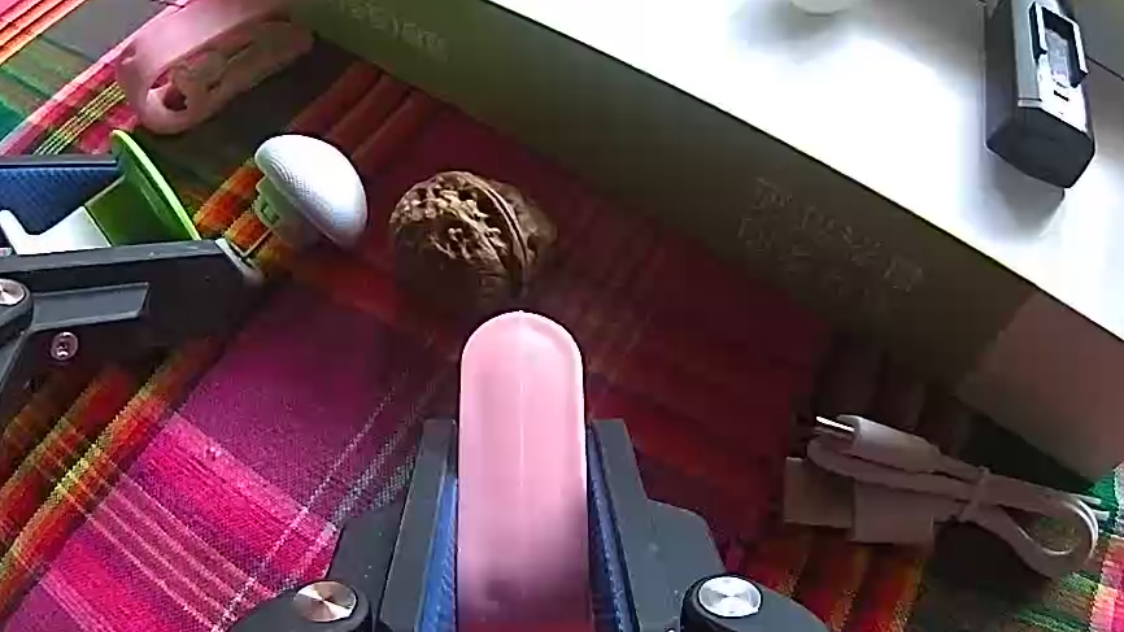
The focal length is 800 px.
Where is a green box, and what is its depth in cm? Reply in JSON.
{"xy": [861, 99], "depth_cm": 18.3}
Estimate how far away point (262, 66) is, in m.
0.186
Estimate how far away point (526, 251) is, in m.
0.132
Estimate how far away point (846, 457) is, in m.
0.116
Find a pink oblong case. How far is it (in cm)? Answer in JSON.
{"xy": [522, 502], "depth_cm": 10.6}
